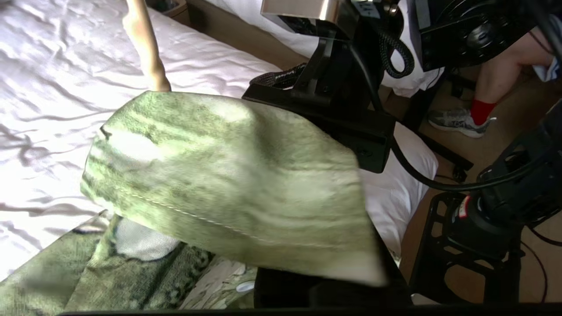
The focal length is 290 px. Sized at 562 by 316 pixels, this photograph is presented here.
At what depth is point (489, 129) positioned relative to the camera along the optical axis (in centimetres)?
149.7

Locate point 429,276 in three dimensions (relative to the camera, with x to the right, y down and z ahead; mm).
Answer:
(250, 193, 483)

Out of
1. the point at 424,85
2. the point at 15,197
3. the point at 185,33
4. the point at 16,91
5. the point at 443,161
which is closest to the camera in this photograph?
the point at 15,197

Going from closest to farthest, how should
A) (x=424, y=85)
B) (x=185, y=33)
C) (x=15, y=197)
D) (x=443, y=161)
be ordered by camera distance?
1. (x=15, y=197)
2. (x=185, y=33)
3. (x=424, y=85)
4. (x=443, y=161)

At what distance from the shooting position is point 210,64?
26.03 inches

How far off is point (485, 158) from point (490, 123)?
0.236 meters

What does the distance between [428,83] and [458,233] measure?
0.803 meters

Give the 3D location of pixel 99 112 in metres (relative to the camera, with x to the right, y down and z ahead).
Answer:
(-0.365, -0.100, 0.567)

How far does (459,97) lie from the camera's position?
1647 mm

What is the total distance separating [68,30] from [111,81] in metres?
0.229

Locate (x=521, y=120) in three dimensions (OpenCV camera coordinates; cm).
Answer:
(129.1, -22.4, 153.0)

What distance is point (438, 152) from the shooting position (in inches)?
54.88

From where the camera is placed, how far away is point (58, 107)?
1.863ft

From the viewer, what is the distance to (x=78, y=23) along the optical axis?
70.6 cm

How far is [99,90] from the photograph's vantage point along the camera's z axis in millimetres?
597

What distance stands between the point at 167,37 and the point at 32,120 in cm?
34.0

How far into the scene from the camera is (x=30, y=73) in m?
0.608

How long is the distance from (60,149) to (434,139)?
151.2 cm

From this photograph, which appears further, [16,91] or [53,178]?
[16,91]

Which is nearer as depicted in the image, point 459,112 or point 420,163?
point 420,163

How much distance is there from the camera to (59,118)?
55.4 centimetres

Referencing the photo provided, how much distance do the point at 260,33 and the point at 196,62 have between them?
677 mm

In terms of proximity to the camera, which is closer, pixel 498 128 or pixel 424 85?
pixel 424 85
